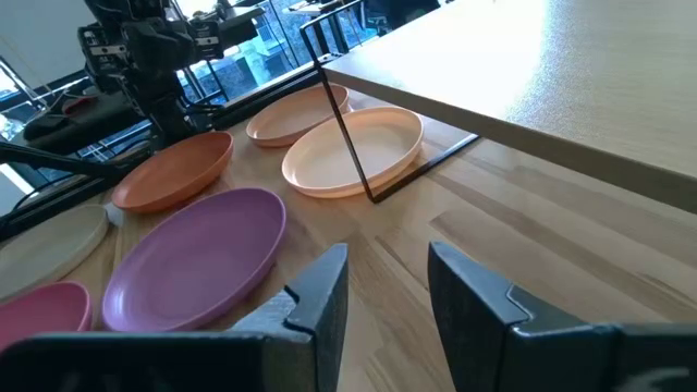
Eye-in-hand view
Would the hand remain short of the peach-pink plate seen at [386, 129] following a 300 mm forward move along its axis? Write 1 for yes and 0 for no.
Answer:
1
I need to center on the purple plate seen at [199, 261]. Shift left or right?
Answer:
left
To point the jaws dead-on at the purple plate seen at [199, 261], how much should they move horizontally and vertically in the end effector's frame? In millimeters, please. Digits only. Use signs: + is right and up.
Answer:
(-180, -146)
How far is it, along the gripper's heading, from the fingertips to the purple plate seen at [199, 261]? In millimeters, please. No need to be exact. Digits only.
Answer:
237
